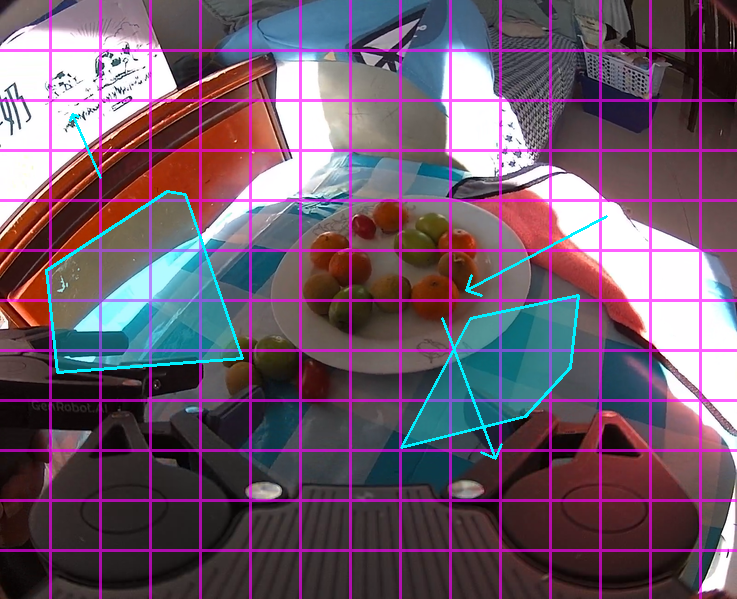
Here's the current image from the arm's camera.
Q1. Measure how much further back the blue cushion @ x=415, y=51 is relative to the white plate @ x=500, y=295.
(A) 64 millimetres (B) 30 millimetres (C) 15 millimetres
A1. (A) 64 millimetres

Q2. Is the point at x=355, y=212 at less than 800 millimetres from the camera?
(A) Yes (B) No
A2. (A) Yes

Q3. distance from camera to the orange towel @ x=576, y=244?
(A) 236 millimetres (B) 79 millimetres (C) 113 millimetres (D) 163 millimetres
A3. (A) 236 millimetres

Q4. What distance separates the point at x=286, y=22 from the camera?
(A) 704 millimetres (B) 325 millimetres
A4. (B) 325 millimetres

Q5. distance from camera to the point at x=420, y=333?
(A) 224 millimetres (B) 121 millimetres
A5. (A) 224 millimetres

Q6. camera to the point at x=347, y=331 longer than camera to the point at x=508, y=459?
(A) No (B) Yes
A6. (B) Yes

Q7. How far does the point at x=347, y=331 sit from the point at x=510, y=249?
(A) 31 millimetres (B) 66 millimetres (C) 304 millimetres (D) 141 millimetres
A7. (D) 141 millimetres

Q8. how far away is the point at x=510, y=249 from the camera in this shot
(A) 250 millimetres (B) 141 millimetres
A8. (A) 250 millimetres

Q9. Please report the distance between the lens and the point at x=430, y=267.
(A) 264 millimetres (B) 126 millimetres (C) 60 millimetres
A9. (A) 264 millimetres

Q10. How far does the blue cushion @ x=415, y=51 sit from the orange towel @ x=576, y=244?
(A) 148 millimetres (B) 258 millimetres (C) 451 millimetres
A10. (B) 258 millimetres

